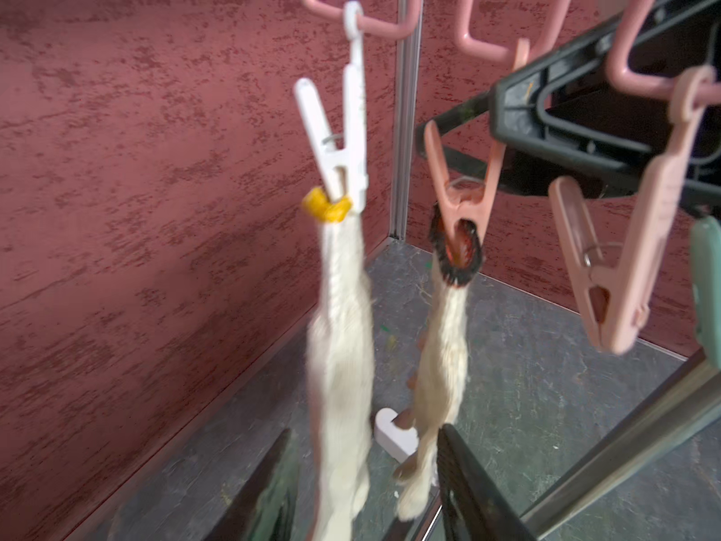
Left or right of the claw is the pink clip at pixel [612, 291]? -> Confirmed: right.
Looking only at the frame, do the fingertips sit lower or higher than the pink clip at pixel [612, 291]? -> The fingertips are lower in the frame.
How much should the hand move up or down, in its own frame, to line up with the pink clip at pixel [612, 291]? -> Move 34 millimeters up.
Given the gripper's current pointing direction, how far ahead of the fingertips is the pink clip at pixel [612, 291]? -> 28 millimeters in the pointing direction.
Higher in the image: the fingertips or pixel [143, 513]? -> In the image, the fingertips appear higher than pixel [143, 513].
